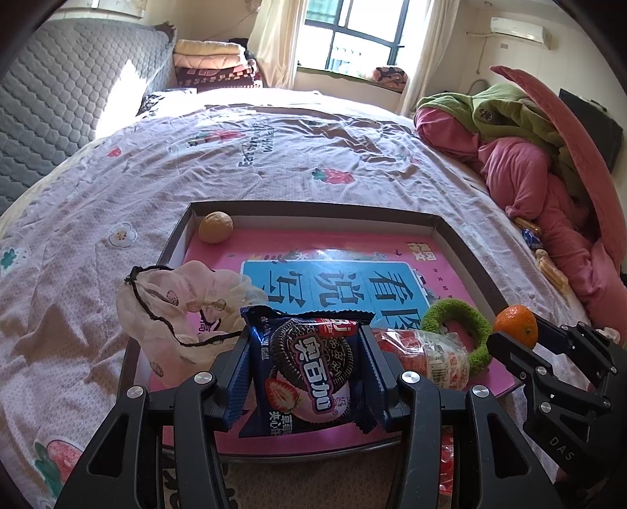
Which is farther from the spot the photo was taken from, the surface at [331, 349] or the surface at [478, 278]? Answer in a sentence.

I think the surface at [478, 278].

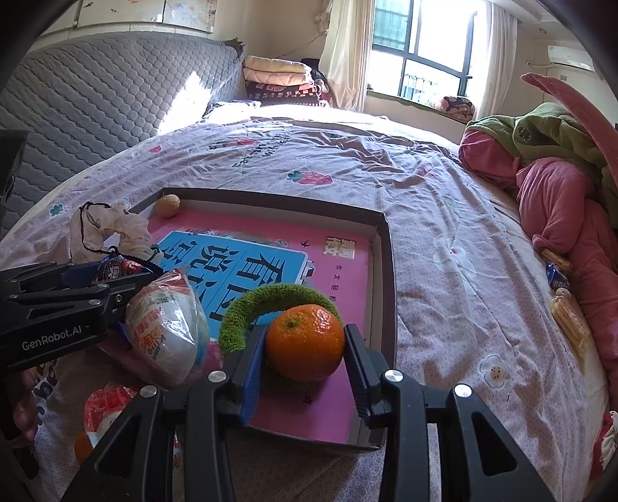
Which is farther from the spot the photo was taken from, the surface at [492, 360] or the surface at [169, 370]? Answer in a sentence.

I think the surface at [492, 360].

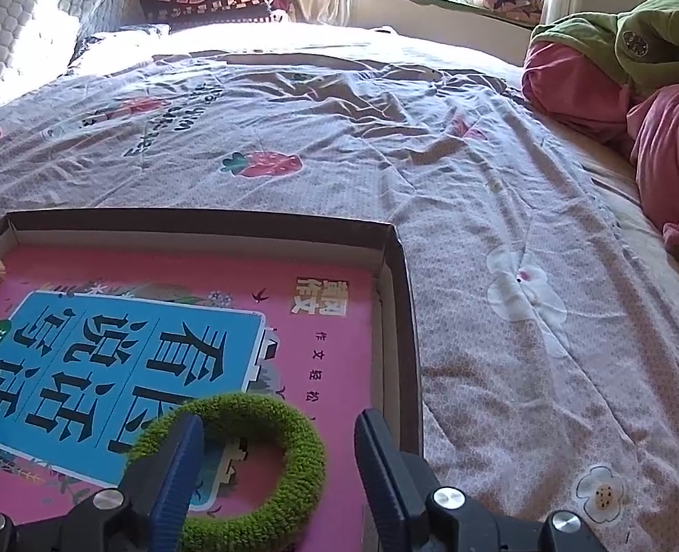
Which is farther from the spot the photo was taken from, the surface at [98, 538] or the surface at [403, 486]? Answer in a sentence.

I think the surface at [403, 486].

